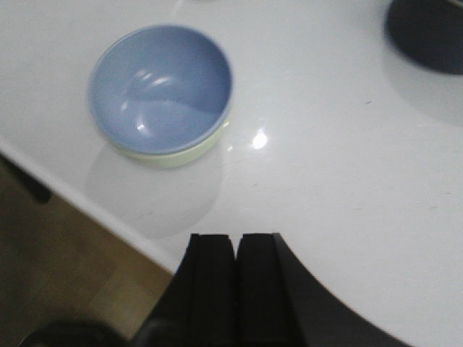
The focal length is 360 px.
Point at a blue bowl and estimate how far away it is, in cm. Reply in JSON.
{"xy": [160, 90], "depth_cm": 39.2}
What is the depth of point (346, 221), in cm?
34.9
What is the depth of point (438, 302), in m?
0.314
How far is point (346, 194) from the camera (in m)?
0.364
